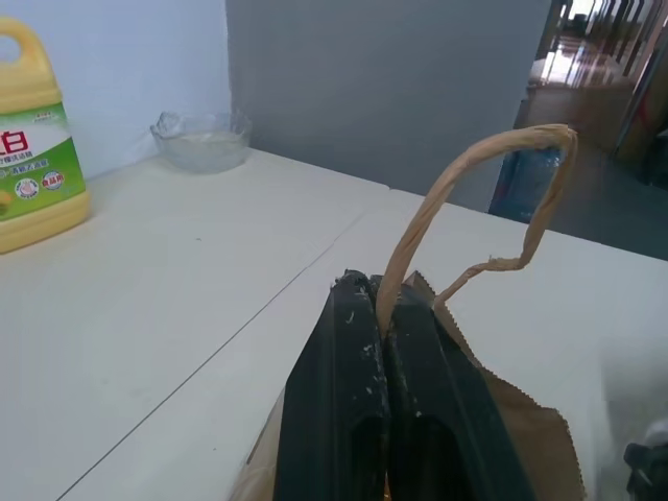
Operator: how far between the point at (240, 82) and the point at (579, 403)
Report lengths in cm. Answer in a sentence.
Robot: As the crow flies, the point at (240, 82) to the point at (579, 403) is 75.7 centimeters.
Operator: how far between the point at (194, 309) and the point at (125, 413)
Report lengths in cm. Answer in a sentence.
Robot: As the crow flies, the point at (194, 309) to the point at (125, 413) is 12.0 centimeters.
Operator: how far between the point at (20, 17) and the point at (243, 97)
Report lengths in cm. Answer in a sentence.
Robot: As the crow flies, the point at (20, 17) to the point at (243, 97) is 37.6 centimeters.
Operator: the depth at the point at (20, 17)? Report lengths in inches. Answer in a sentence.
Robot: The depth of the point at (20, 17) is 19.6 inches.
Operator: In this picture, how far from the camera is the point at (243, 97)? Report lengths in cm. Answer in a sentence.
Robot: The camera is separated from the point at (243, 97) by 81.3 centimeters.
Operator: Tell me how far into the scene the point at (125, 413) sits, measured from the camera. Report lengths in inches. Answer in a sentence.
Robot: The range from the camera to the point at (125, 413) is 11.9 inches.
